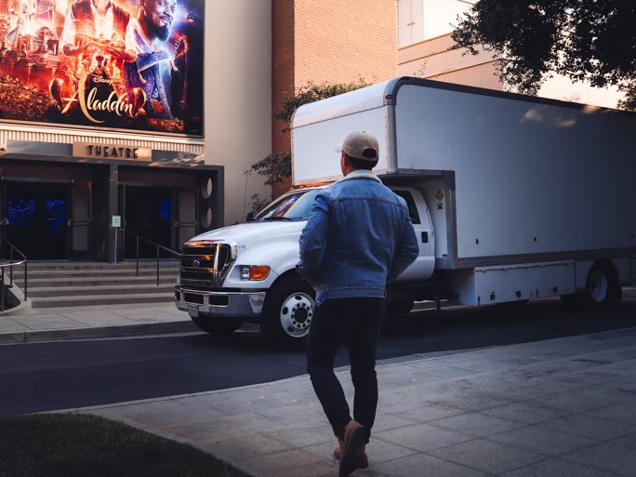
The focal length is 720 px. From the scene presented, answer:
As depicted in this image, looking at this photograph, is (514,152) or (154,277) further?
(154,277)

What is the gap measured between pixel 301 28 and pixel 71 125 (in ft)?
29.1

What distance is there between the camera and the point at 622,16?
46.5 ft

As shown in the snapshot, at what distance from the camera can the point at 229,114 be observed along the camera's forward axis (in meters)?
24.9

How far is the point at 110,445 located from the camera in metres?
4.71

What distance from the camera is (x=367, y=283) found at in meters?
4.34

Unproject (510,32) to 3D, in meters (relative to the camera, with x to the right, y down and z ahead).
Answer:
(3.75, -4.03, 14.10)

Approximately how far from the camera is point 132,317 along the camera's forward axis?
13.2 metres

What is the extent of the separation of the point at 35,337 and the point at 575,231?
31.8 ft

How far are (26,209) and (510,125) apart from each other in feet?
52.5

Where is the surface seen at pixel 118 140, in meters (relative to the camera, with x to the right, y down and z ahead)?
(-6.36, -3.11, 22.39)

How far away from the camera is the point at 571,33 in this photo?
15.5 meters

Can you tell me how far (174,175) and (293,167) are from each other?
43.1 feet

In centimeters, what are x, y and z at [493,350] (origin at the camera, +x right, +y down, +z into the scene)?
(226, 144, 958)

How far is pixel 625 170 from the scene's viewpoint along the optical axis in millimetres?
14835

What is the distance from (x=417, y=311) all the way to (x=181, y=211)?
1217 cm

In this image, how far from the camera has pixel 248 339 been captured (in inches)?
433

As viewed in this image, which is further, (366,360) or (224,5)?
(224,5)

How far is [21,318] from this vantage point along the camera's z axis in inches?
502

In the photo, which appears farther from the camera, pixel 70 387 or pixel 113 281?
pixel 113 281

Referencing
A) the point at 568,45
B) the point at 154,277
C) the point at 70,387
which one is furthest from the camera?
the point at 154,277

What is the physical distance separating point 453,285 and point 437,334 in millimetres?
832

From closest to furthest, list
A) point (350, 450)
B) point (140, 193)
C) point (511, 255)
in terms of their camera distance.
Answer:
1. point (350, 450)
2. point (511, 255)
3. point (140, 193)
